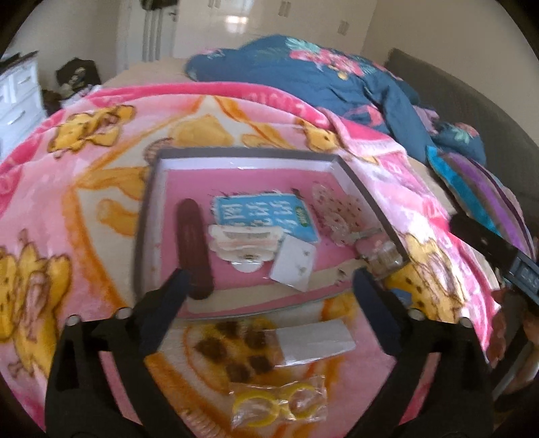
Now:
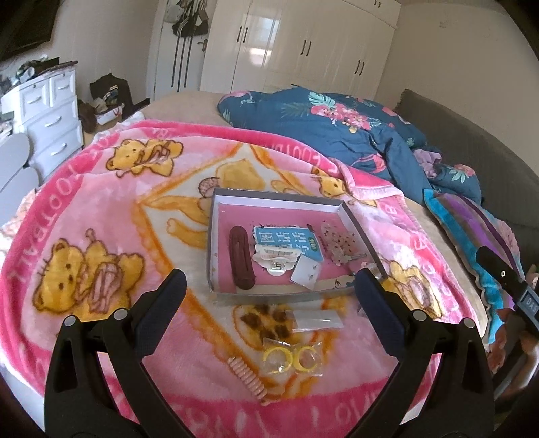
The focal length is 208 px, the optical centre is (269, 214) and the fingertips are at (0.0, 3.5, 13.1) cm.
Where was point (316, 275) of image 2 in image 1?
[310, 266]
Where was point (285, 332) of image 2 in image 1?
[266, 366]
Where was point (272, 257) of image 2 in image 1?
[237, 246]
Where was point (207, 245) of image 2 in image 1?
[138, 232]
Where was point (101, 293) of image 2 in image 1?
[30, 314]
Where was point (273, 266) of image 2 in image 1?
[241, 258]
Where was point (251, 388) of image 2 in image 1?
out of view
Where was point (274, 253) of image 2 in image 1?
[241, 237]
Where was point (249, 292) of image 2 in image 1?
[205, 303]
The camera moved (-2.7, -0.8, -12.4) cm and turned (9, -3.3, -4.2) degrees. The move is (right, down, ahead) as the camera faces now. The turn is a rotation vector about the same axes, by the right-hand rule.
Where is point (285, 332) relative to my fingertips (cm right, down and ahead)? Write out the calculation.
In image 1: (266, 366)
Lens distortion: too large to triangulate
Depth ≈ 24.8 cm
Right of the camera ≈ 2.2 cm
Down from the camera ≈ 16.0 cm
Offset = (right, down, depth) - fingertips = (2.2, 16.0, 24.8) - (0.0, 3.5, 13.1) = (2.2, 12.5, 11.7) cm
Between the fingers? no
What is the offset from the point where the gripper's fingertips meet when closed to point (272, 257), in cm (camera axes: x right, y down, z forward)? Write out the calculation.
In image 1: (237, 246)
Lens distortion: small
Corrected for the turn = (237, 246) rotated by (-9, 3.3, 4.2) degrees = (245, 278)
Disparity in x = 245 - 272 = -27 px
Pixels from centre = 245 - 269 = -24 px
Depth = (focal length · move right - pixels from centre · move ahead) / disparity = (208 · (-2.7) - (-24) · (-12.4)) / (-27) = (-561.6 - 297.6) / (-27) = -859.2 / (-27) = 31.8 cm
Right of the camera = (x - centre x) · depth / focal length = (272 - 269) · 31.8 / 208 = 0.5 cm
Down from the camera = (y - centre y) · depth / focal length = (257 - 214) · 31.8 / 208 = 6.6 cm
Offset = (right, down, depth) - fingertips = (0.5, 6.6, 31.8) - (0.0, 3.5, 13.1) = (0.5, 3.1, 18.7) cm
Between the fingers? no
